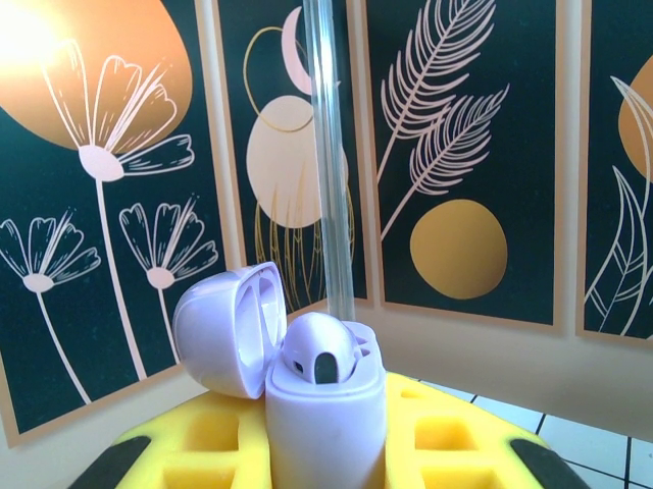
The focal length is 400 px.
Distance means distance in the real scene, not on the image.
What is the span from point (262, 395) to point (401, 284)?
29.38 inches

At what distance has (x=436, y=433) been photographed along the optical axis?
0.07 m

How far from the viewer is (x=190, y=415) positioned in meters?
0.07

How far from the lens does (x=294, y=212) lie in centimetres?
78.4

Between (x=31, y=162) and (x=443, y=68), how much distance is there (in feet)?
1.99

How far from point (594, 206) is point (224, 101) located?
0.58 m

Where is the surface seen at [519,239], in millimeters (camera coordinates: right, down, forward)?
(315, -11, 647)

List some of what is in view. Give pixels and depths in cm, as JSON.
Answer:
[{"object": "lavender charging case", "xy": [327, 418], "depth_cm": 5.8}, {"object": "lavender earbud", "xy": [316, 351], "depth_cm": 6.2}]

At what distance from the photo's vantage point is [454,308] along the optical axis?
0.74 m

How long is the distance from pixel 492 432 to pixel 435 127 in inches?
27.42

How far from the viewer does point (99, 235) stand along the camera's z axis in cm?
50.8

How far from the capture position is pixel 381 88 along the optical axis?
0.75 meters

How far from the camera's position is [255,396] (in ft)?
0.22

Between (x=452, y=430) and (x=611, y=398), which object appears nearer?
(x=452, y=430)

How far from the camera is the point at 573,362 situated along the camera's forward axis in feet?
2.05

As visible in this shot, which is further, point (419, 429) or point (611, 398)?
point (611, 398)

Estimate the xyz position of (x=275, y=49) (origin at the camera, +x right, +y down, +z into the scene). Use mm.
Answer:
(-88, -358, 726)
